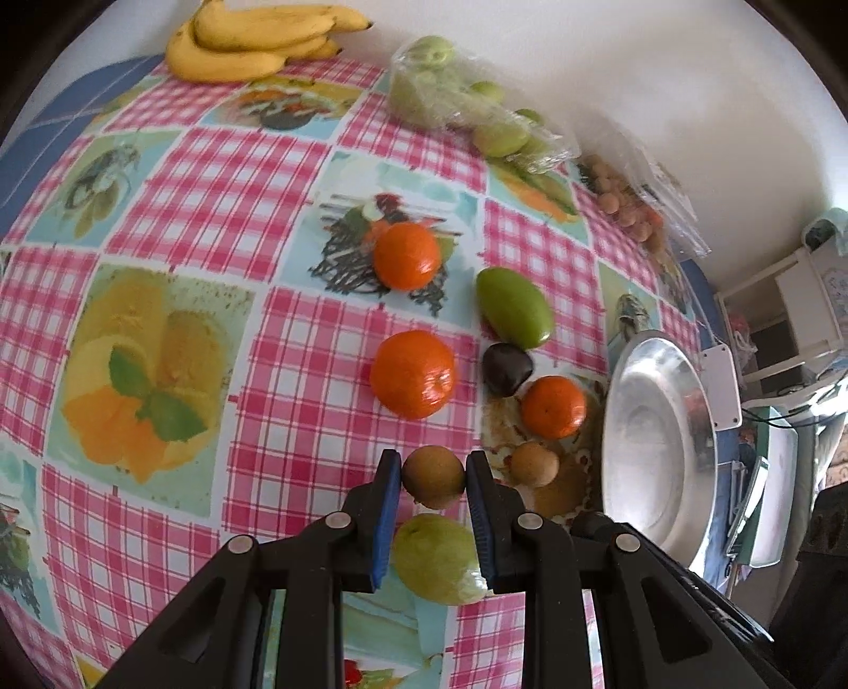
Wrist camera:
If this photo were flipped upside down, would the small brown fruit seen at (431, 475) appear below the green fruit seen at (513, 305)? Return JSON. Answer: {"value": "no"}
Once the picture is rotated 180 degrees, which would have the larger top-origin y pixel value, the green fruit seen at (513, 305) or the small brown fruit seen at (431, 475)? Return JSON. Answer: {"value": "the green fruit"}
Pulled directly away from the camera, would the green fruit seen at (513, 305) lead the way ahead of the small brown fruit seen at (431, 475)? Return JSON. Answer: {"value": "yes"}
